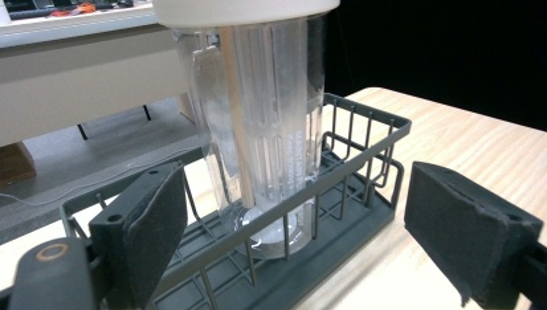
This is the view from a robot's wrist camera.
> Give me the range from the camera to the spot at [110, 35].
I'd estimate 1261 millimeters.
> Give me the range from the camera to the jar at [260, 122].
I'd estimate 134 millimeters.
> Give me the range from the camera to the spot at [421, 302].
I'd estimate 205 millimeters.
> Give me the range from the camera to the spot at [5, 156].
I'd estimate 1515 millimeters.
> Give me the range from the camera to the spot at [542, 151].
I'd estimate 355 millimeters.
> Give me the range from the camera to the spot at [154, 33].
I'd estimate 1360 millimeters.
